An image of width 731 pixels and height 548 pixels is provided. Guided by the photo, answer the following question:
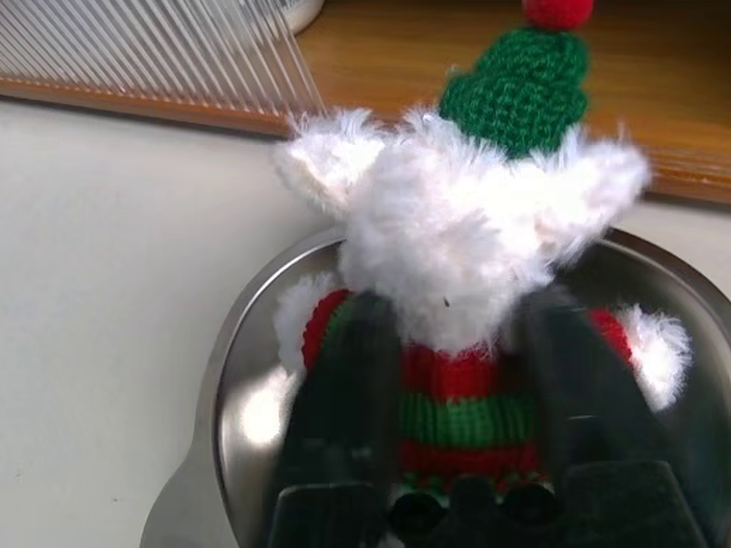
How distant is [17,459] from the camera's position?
0.626 feet

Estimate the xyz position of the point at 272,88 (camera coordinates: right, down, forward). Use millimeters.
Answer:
(-38, -77, 228)

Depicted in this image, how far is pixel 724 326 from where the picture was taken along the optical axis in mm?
129

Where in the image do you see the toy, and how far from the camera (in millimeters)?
(473,235), 92 millimeters

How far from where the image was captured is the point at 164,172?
0.828 ft

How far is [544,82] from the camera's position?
0.325ft

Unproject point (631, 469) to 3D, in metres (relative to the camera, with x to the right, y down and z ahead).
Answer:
(0.030, 0.022, 0.061)

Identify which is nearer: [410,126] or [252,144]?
[410,126]

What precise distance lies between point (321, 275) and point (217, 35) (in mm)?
123

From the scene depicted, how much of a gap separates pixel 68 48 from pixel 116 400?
18.4cm

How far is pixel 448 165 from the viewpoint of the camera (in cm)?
9.6

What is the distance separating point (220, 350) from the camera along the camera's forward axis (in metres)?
0.17

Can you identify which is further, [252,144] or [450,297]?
[252,144]

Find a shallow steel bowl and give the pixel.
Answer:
(234, 392)

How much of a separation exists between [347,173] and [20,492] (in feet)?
0.53

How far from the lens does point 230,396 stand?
0.528ft

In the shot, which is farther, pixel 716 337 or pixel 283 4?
pixel 283 4

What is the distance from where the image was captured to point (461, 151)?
9.7 cm

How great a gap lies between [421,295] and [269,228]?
13.5cm
